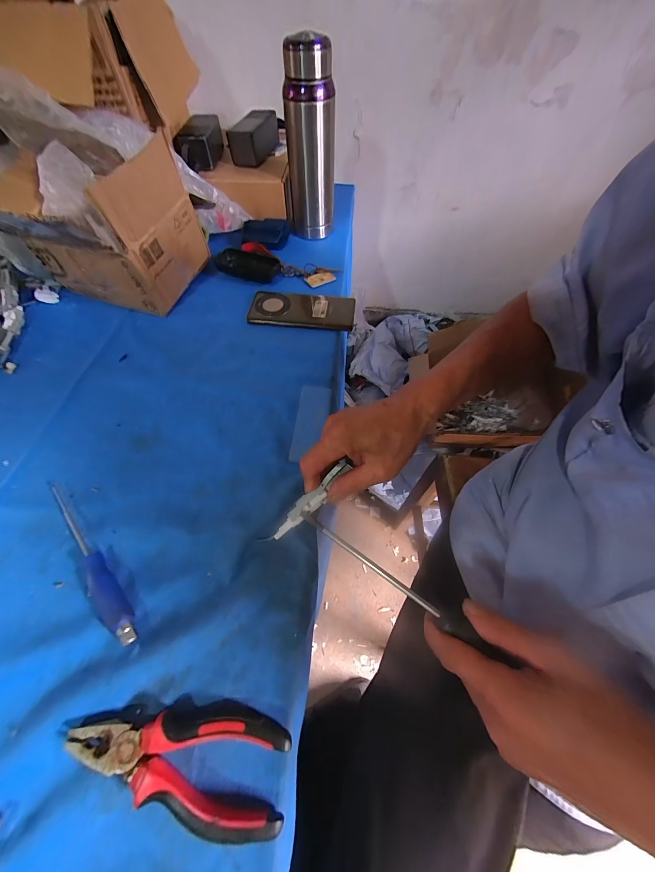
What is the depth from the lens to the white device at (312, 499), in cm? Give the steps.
Opposite edges: (272, 538), (351, 462)
Real span parallel to the image plane ≈ 11.2 cm
Apparent span = √((351 - 272)² + (538 - 462)²) = 110 px
Focal length ≈ 300 px
Distance from the camera = focal length · real span / apparent span = 300 · 11.2 / 110 = 30.5 cm
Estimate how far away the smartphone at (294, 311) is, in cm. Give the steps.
Opposite edges: (250, 306), (354, 315)
Real span parallel to the image plane ≈ 16.7 cm
Apparent span = √((354 - 250)² + (315 - 306)²) = 104 px
Distance from the camera = focal length · real span / apparent span = 300 · 16.7 / 104 = 48.2 cm
